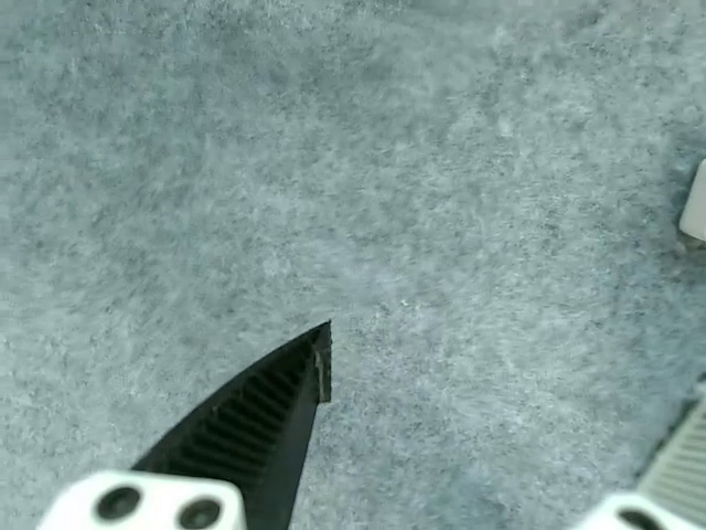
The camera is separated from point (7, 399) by 25 cm.
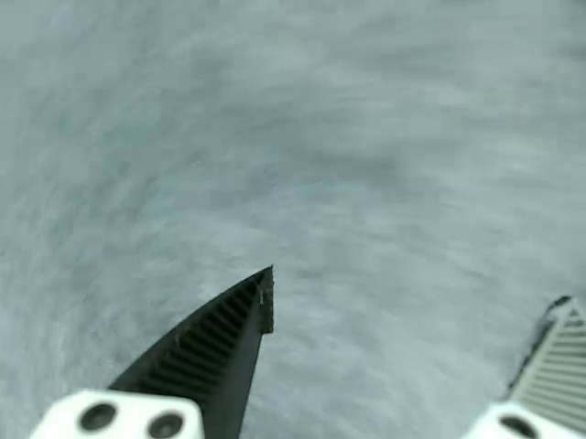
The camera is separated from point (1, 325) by 20 cm.
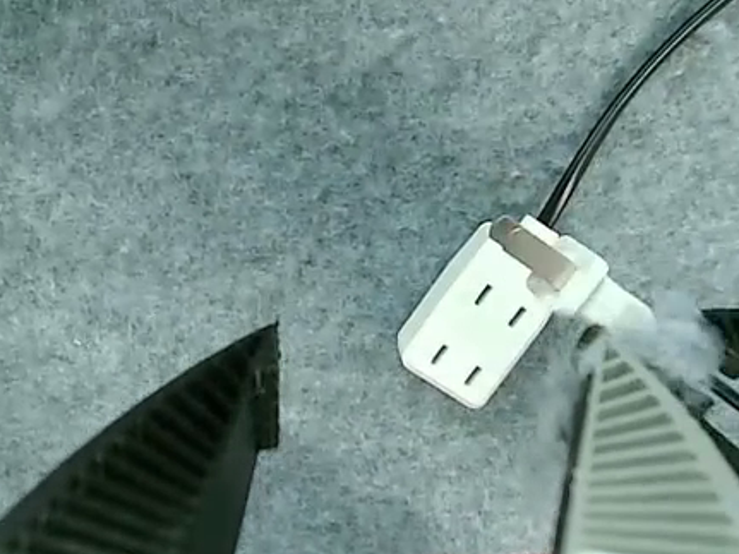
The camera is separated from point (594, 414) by 11 cm.
